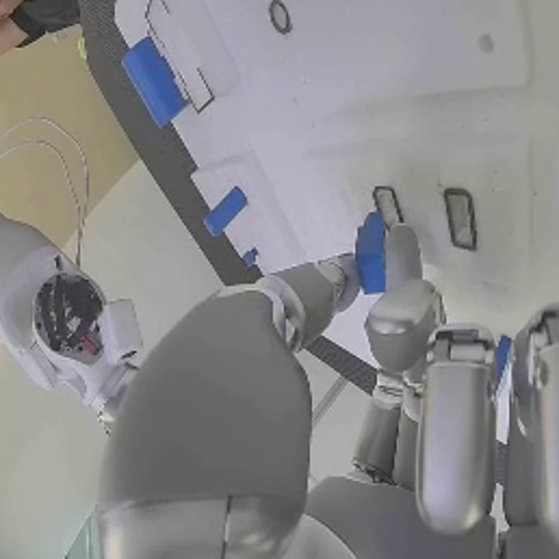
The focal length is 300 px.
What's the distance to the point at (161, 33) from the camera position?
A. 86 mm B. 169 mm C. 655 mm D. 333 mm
B. 169 mm
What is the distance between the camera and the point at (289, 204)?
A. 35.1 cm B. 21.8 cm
B. 21.8 cm
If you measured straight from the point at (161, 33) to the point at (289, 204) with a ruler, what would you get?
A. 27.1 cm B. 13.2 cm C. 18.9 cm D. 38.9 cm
B. 13.2 cm
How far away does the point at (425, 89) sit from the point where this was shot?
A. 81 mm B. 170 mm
A. 81 mm
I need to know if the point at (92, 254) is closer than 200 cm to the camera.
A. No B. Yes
B. Yes
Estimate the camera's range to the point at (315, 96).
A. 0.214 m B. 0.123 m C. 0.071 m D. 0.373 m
B. 0.123 m
